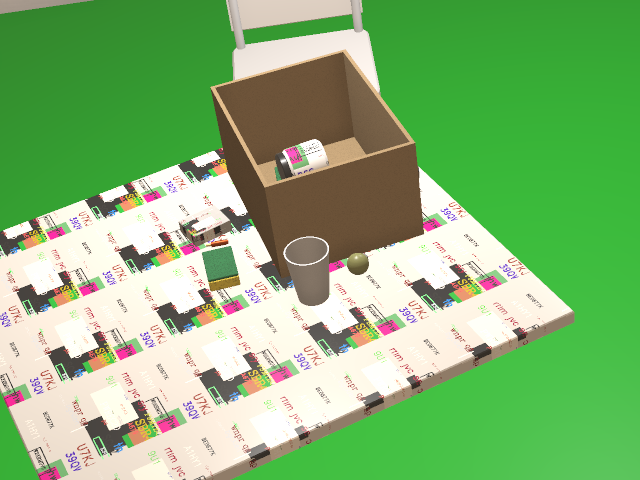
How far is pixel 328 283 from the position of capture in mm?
2482

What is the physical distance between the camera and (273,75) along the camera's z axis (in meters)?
2.765

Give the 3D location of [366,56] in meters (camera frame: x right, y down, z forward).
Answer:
(0.144, -0.568, 4.079)

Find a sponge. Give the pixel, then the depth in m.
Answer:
(221, 268), 2.566 m

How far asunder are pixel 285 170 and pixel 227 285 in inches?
11.11

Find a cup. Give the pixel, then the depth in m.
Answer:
(309, 269), 2.422 m

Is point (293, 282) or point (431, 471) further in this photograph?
point (431, 471)

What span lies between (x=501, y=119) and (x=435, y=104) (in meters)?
0.259

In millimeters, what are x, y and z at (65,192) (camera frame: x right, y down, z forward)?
(-873, -163, 4519)

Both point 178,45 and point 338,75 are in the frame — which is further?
point 178,45

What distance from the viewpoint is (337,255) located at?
2.580m

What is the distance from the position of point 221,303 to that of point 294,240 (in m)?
0.194

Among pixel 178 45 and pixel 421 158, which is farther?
pixel 178 45

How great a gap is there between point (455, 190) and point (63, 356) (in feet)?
6.696

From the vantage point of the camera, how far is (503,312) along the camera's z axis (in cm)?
241.1

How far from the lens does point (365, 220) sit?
8.376 ft

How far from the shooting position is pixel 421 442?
341.1cm

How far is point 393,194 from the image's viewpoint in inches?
99.96

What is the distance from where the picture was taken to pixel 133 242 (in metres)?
2.719
